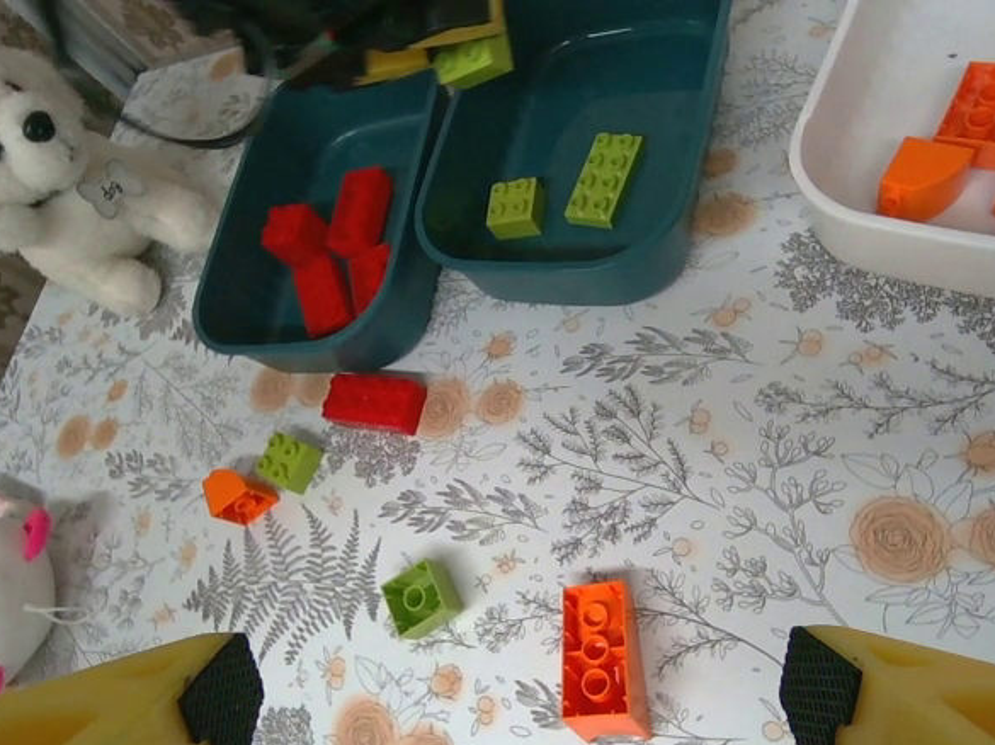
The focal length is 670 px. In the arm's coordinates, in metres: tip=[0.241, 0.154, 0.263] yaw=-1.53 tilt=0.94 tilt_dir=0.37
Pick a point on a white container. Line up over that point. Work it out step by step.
White container: at (849, 189)
Going straight down, the gripper lands at: (736, 692)
Error right in the picture ≈ 0.099 m
Error up in the picture ≈ 0.250 m
Picture right, in the arm's axes = (cos(yaw), sin(yaw)) = (cos(-1.53), sin(-1.53)) = (0.041, -0.999)
Picture up, in the arm's axes = (-sin(yaw), cos(yaw)) = (0.999, 0.041)
Move = error right * picture right + error up * picture up = 0.099 * (0.041, -0.999) + 0.250 * (0.999, 0.041) = (0.254, -0.089) m
Goal = tip + move = (0.241, 0.154) + (0.254, -0.089) = (0.495, 0.065) m
Length of the move = sqrt(0.254^2 + (-0.089)^2) = 0.269 m
Lined up before the move (within 0.02 m)? 0.269 >= 0.02, so no
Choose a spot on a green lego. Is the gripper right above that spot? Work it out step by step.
Green lego: at (420, 599)
Going straight down, the gripper lands at: (736, 692)
Error right in the picture ≈ -0.160 m
Error up in the picture ≈ 0.052 m
Picture right, in the arm's axes = (cos(yaw), sin(yaw)) = (cos(-1.53), sin(-1.53)) = (0.041, -0.999)
Picture up, in the arm's axes = (-sin(yaw), cos(yaw)) = (0.999, 0.041)
Move = error right * picture right + error up * picture up = -0.160 * (0.041, -0.999) + 0.052 * (0.999, 0.041) = (0.045, 0.162) m
Goal = tip + move = (0.241, 0.154) + (0.045, 0.162) = (0.286, 0.316) m
Length of the move = sqrt(0.045^2 + 0.162^2) = 0.168 m
Lined up (within 0.02 m)? 0.168 >= 0.02, so no
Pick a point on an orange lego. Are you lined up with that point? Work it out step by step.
Orange lego: at (606, 657)
Going straight down, the gripper lands at: (736, 692)
Error right in the picture ≈ -0.052 m
Error up in the picture ≈ 0.016 m
Picture right, in the arm's axes = (cos(yaw), sin(yaw)) = (cos(-1.53), sin(-1.53)) = (0.041, -0.999)
Picture up, in the arm's axes = (-sin(yaw), cos(yaw)) = (0.999, 0.041)
Move = error right * picture right + error up * picture up = -0.052 * (0.041, -0.999) + 0.016 * (0.999, 0.041) = (0.014, 0.053) m
Goal = tip + move = (0.241, 0.154) + (0.014, 0.053) = (0.255, 0.207) m
Length of the move = sqrt(0.014^2 + 0.053^2) = 0.055 m
Lined up (within 0.02 m)? 0.055 >= 0.02, so no
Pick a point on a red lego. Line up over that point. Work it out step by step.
Red lego: at (375, 403)
Going straight down, the gripper lands at: (736, 692)
Error right in the picture ≈ -0.191 m
Error up in the picture ≈ 0.173 m
Picture right, in the arm's axes = (cos(yaw), sin(yaw)) = (cos(-1.53), sin(-1.53)) = (0.041, -0.999)
Picture up, in the arm's axes = (-sin(yaw), cos(yaw)) = (0.999, 0.041)
Move = error right * picture right + error up * picture up = -0.191 * (0.041, -0.999) + 0.173 * (0.999, 0.041) = (0.165, 0.198) m
Goal = tip + move = (0.241, 0.154) + (0.165, 0.198) = (0.406, 0.352) m
Length of the move = sqrt(0.165^2 + 0.198^2) = 0.258 m
Lined up before the move (within 0.02 m)? 0.258 >= 0.02, so no
